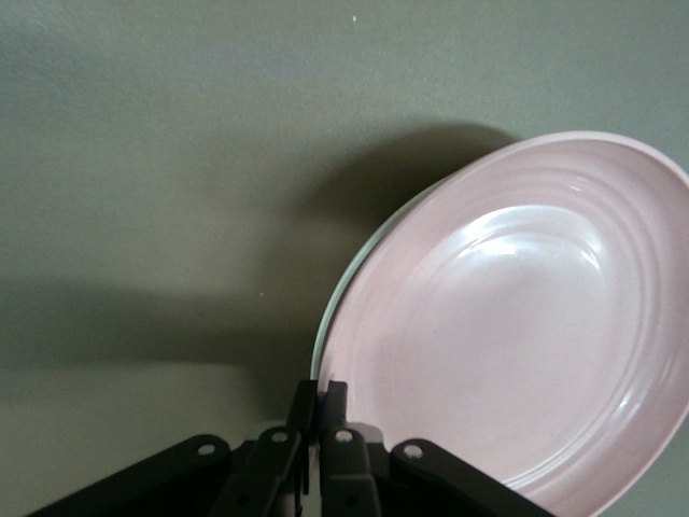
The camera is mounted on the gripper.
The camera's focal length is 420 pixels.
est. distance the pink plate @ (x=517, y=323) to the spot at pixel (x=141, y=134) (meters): 0.180
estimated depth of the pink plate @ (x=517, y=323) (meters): 0.199
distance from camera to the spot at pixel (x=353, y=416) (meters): 0.180
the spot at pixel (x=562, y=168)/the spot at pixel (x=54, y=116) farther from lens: spot at pixel (x=562, y=168)
